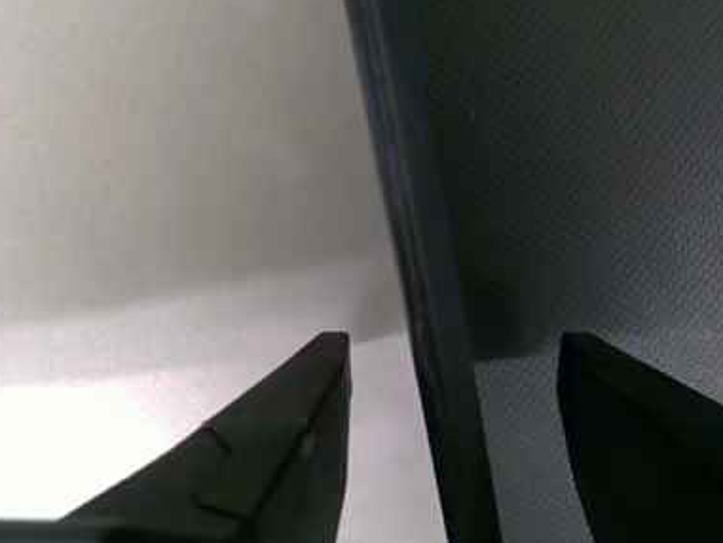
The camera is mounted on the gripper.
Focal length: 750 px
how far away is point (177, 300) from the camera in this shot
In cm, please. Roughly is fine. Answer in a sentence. Relative to the camera, point (177, 300) sits at a depth of 11 centimeters.
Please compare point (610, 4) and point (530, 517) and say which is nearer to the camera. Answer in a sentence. Comparing point (610, 4) and point (530, 517), the smaller distance from the camera belongs to point (610, 4).
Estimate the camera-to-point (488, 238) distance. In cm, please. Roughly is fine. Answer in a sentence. Along the camera's viewing axis, point (488, 238) is 11 centimeters out.
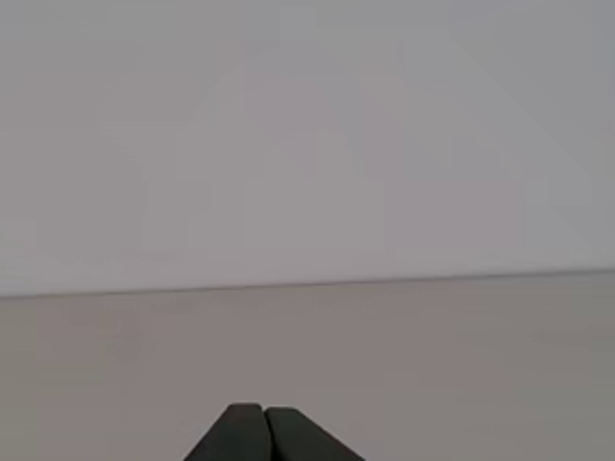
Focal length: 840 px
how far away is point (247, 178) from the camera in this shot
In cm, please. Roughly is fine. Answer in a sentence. Relative to the camera, point (247, 178) sits at a depth of 56 centimeters.
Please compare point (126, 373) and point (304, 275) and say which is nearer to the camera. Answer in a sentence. Comparing point (126, 373) and point (304, 275), the smaller distance from the camera belongs to point (126, 373).
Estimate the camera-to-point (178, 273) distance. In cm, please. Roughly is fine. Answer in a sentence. Along the camera's viewing axis, point (178, 273) is 59 centimeters out.
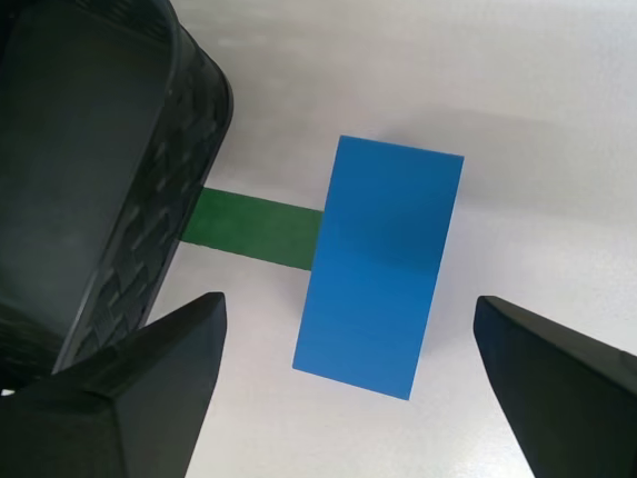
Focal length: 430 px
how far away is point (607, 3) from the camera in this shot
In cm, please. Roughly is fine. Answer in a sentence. Relative to the camera, point (607, 3) sits at a depth of 16 centimeters.
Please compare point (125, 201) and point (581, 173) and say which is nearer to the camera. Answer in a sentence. Comparing point (125, 201) and point (581, 173), the smaller distance from the camera belongs to point (125, 201).
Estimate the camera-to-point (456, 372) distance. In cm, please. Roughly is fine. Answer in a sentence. Along the camera's viewing axis, point (456, 372) is 17 centimeters out.
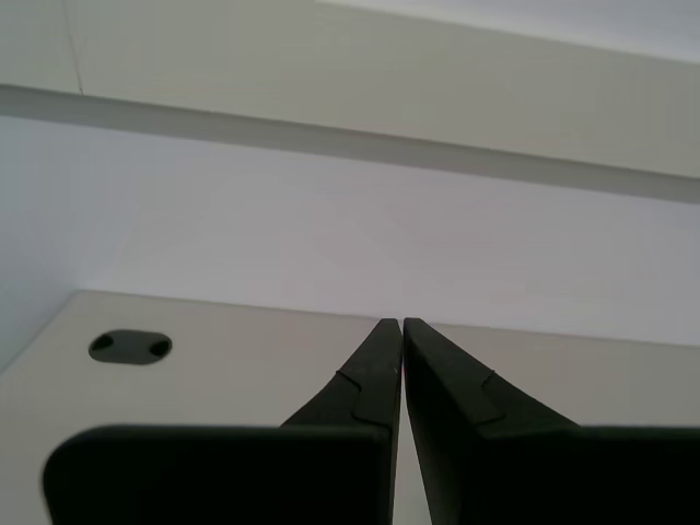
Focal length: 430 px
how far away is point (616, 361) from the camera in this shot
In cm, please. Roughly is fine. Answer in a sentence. Relative to the camera, point (616, 361) sits at a depth of 64 centimeters.
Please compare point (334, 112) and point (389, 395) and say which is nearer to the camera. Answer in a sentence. Comparing point (334, 112) and point (389, 395), the smaller distance from the camera belongs to point (389, 395).
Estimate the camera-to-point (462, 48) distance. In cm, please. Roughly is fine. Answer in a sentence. Along the camera's viewing axis, point (462, 48) is 41 centimeters out.
